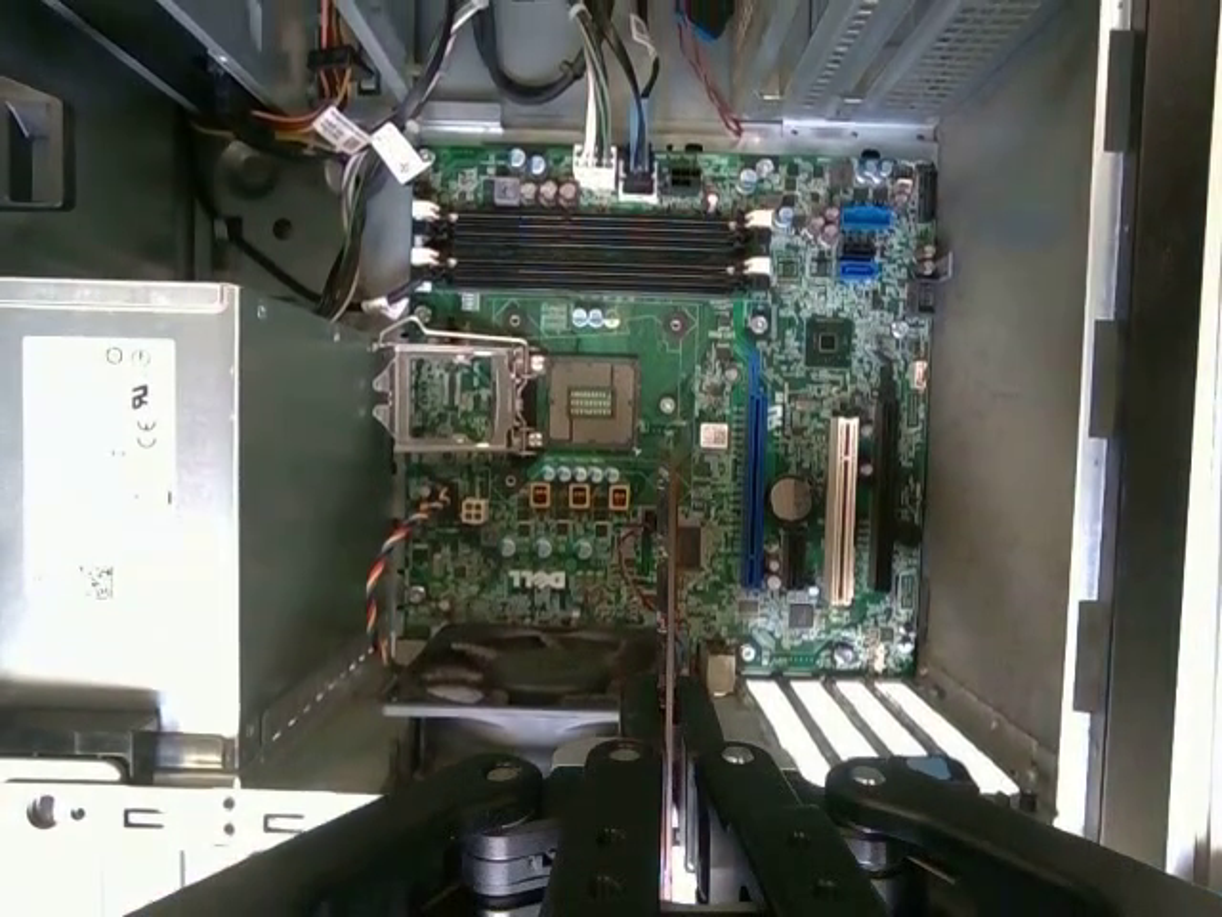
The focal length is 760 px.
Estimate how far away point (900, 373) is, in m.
0.351
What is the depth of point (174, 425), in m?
0.212
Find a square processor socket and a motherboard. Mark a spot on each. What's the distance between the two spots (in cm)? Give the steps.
Square processor socket: at (592, 392), depth ≈ 35.1 cm
Motherboard: at (718, 314), depth ≈ 34.9 cm
Gap across the image ≈ 6.9 cm
Depth gap = 35.1 - 34.9 = 0.2 cm
Straight-line distance = sqrt(gap across the image^2 + depth gap^2) = sqrt(6.9^2 + 0.2^2) = 6.9 cm
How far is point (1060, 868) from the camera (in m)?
0.084
